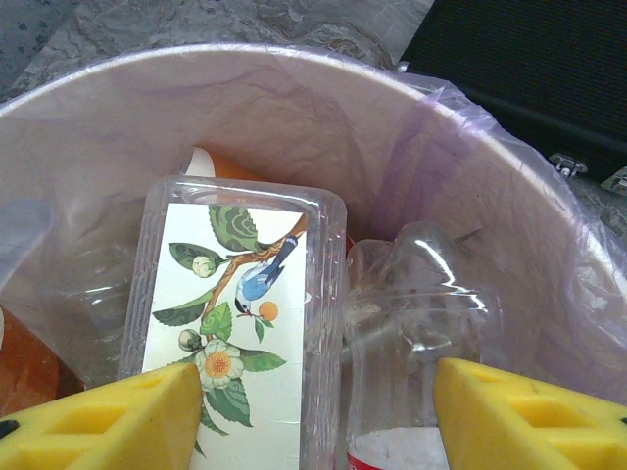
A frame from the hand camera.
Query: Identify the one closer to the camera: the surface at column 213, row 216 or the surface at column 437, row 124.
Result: The surface at column 213, row 216, I think.
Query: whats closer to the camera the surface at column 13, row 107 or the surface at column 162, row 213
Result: The surface at column 162, row 213 sits closer.
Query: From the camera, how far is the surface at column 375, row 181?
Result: The camera is 6.5 inches from the surface at column 375, row 181.
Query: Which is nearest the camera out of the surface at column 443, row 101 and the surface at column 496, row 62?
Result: The surface at column 443, row 101 is nearer the lens.
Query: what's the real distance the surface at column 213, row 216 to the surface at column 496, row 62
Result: Somewhere around 15.1 inches.
